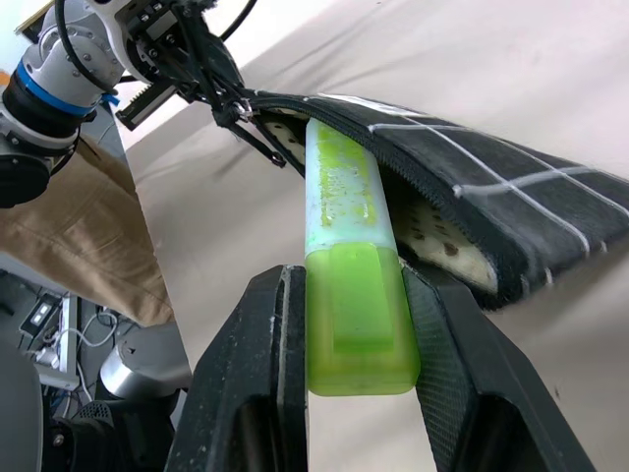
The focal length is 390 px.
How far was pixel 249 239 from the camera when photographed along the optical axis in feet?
0.892

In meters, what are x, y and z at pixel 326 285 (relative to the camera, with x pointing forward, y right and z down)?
(0.086, 0.004, 0.011)

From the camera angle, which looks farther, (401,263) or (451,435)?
(401,263)

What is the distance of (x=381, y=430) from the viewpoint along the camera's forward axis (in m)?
0.164

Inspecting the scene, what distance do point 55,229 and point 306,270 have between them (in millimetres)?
786

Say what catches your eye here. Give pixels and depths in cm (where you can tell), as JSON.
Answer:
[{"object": "pouch", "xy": [491, 206]}, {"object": "highlighter", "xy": [350, 246], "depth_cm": 9.4}]

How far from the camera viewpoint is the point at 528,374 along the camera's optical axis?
61 mm

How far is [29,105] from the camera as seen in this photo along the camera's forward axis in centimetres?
30.7

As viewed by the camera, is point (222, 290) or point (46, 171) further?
point (46, 171)

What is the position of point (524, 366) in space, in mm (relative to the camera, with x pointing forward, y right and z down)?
(62, 35, 21)

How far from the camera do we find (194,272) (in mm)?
279

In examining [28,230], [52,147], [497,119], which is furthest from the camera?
[28,230]

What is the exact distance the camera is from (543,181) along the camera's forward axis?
0.136 metres

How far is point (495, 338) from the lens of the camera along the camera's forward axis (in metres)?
0.066

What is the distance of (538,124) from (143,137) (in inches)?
15.89

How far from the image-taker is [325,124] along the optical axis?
0.426 ft

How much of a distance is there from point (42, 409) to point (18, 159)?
0.210m

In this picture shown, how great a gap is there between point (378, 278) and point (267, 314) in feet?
0.091
